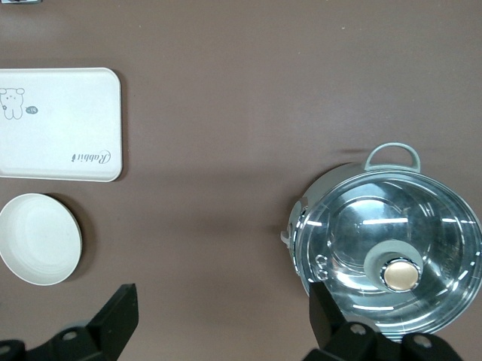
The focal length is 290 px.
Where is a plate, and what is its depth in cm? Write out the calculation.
Pixel: (38, 239)
Edges: (41, 194), (41, 285)
Size in pixels = 285 - 194 = 91 px
True size ~ 19.5 cm
Distance from the camera = focal length * true size / size in pixels = 290 * 19.5 / 91 = 62.1 cm
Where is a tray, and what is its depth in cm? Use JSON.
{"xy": [58, 123], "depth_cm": 58.6}
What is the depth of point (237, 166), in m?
0.544
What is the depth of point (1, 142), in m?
0.611
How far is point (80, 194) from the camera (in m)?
0.601
